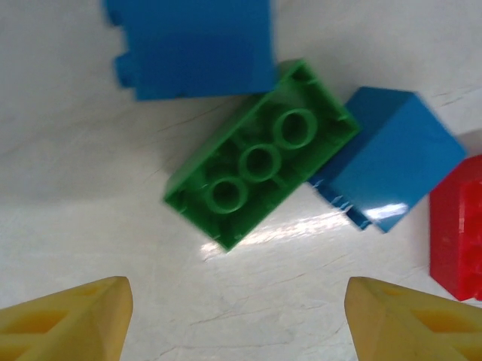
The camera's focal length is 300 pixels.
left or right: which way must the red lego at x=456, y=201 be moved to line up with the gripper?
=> left
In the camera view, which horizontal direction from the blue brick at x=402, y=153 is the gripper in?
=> left
